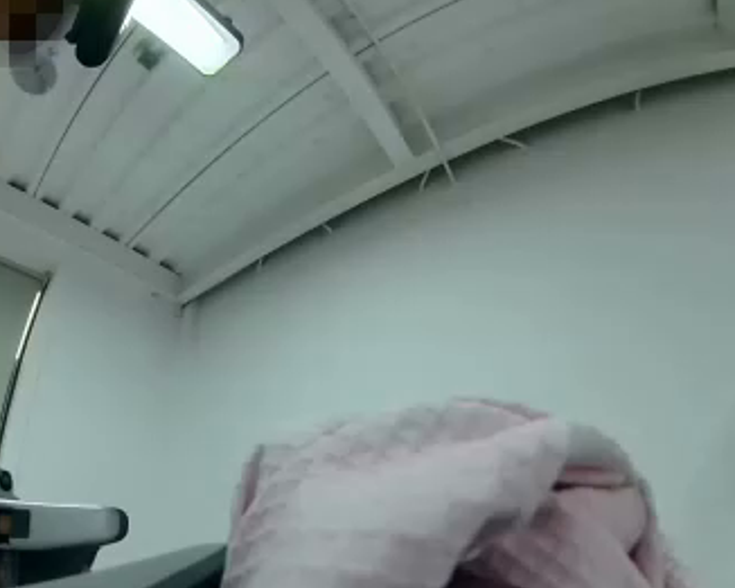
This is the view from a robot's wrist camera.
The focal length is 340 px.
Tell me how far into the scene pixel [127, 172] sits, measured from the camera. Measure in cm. 153.9 centimetres.
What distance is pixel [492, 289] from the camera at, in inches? 51.9 inches.
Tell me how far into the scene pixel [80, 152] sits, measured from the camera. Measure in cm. 135.8 centimetres.
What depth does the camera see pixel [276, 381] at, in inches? 62.2 inches.
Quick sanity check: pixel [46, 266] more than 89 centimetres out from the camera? Yep.
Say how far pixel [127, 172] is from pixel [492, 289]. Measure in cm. 182.8 centimetres.
